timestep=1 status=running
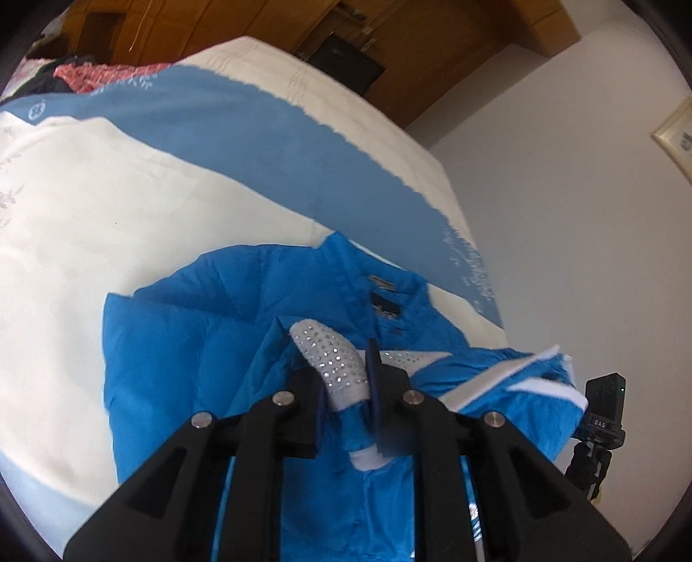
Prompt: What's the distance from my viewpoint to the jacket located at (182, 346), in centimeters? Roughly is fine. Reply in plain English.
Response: Measured from the camera, the jacket located at (182, 346) is 14 cm away.

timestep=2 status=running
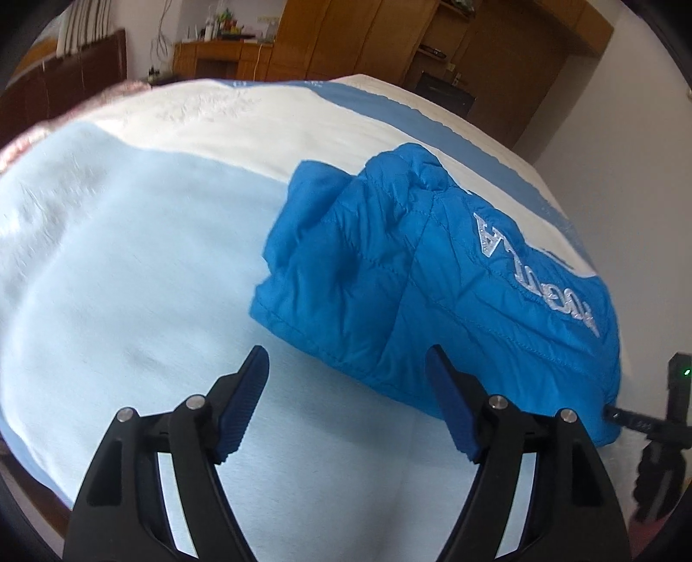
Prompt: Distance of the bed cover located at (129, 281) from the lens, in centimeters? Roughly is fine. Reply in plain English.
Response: The z-distance from the camera to the bed cover located at (129, 281) is 15 cm.

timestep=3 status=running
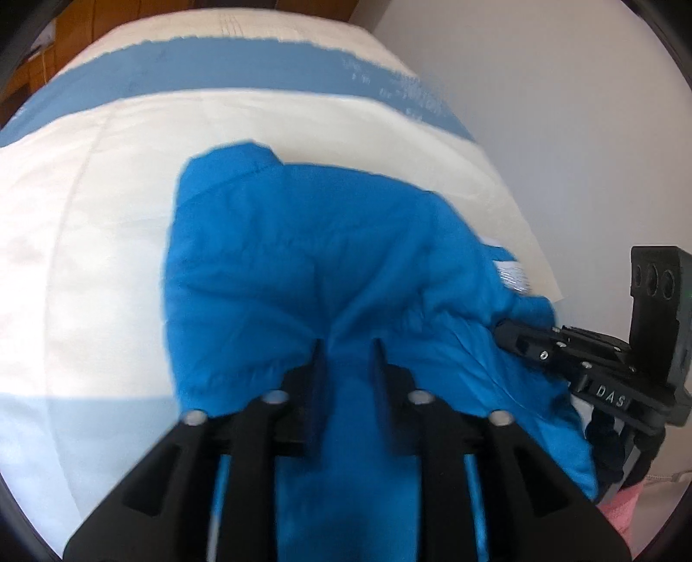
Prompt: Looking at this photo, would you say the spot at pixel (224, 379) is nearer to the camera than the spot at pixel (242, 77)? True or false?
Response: true

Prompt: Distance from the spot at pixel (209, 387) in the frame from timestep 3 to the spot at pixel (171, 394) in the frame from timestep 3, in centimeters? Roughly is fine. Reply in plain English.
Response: The vector from the spot at pixel (171, 394) in the frame from timestep 3 to the spot at pixel (209, 387) in the frame from timestep 3 has a length of 5 cm.

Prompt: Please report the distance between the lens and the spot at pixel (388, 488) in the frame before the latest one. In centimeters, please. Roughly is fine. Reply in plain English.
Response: The z-distance from the camera to the spot at pixel (388, 488) in the frame before the latest one is 13 cm.

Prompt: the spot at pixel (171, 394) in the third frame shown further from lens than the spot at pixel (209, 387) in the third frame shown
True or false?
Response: true

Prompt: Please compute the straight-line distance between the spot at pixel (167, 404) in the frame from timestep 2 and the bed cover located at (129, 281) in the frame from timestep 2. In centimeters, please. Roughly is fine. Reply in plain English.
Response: A string stretched from the spot at pixel (167, 404) in the frame from timestep 2 to the bed cover located at (129, 281) in the frame from timestep 2 would measure 10 cm.

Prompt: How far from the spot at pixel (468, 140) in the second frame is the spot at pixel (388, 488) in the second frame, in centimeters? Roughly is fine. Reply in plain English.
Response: As the crow flies, the spot at pixel (388, 488) in the second frame to the spot at pixel (468, 140) in the second frame is 91 cm.

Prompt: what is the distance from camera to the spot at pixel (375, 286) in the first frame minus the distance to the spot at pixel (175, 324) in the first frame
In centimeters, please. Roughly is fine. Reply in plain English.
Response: The front-to-back separation from the spot at pixel (175, 324) in the first frame back to the spot at pixel (375, 286) in the first frame is 18 cm.

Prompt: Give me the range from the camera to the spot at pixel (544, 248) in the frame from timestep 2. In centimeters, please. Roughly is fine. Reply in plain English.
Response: The range from the camera to the spot at pixel (544, 248) in the frame from timestep 2 is 42 cm.

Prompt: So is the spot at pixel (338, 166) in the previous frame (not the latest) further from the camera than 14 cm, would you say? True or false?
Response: true

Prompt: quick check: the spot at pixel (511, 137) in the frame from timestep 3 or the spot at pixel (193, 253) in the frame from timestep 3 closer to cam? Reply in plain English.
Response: Between the spot at pixel (511, 137) in the frame from timestep 3 and the spot at pixel (193, 253) in the frame from timestep 3, the one closer to the camera is the spot at pixel (193, 253) in the frame from timestep 3.

